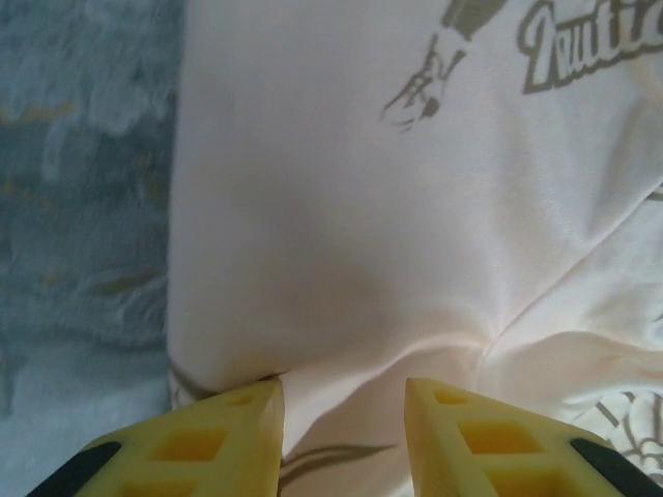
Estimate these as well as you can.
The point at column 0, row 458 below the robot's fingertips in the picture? Yes.
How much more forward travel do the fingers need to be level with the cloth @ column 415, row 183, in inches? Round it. The approach-axis offset between the TCP and the cloth @ column 415, row 183 is 1 in.
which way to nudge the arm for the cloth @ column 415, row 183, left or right Aligning the TCP with the cloth @ column 415, row 183 requires a shift to the right.
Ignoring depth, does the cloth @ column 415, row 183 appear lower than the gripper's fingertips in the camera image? No.
